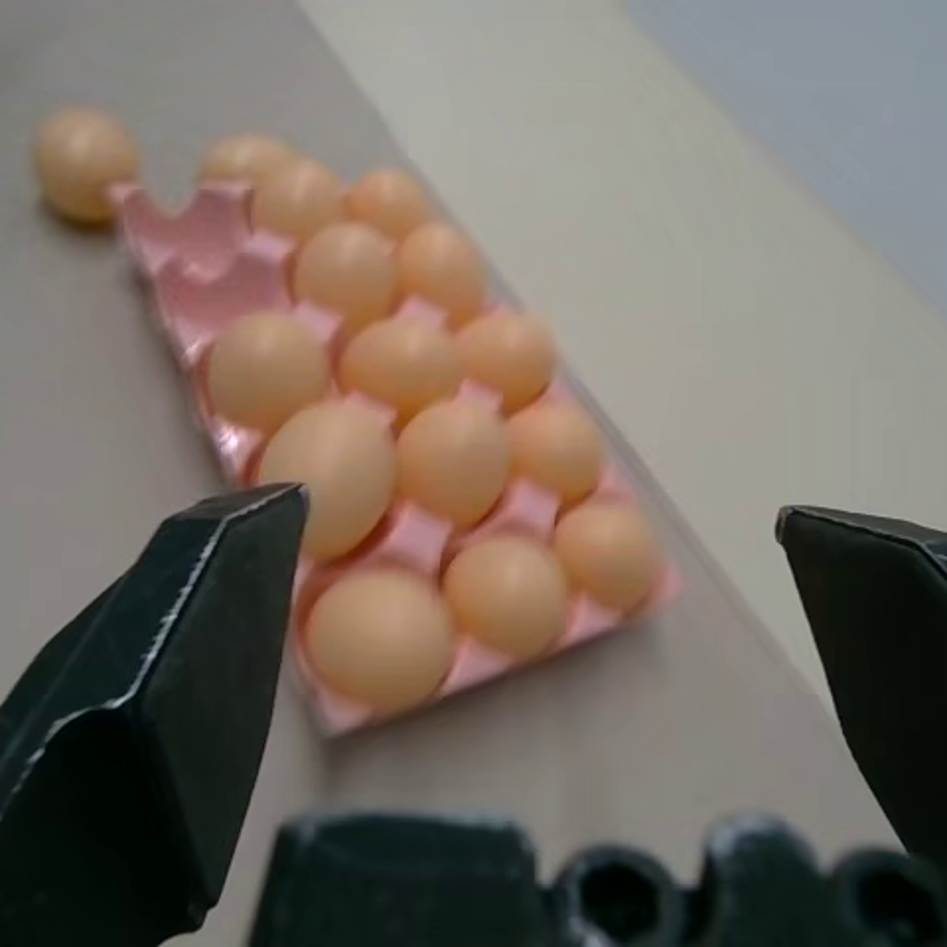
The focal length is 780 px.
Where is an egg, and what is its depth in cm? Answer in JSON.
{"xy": [334, 448], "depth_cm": 23.0}
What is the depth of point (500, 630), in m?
0.232
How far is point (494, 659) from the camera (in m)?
0.234
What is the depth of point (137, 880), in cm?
6.2
